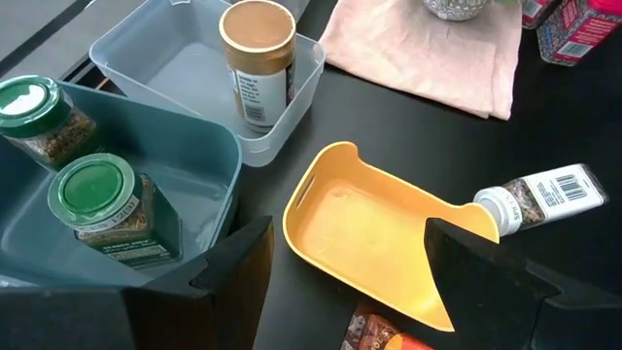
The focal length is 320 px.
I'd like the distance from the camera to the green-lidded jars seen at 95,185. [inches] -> 7.0 inches
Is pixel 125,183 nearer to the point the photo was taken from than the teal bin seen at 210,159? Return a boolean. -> True
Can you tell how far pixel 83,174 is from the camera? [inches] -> 7.0 inches
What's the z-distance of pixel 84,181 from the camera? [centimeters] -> 17.7 centimeters
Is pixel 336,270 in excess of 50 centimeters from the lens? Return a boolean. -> False
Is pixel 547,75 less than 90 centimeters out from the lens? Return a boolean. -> True
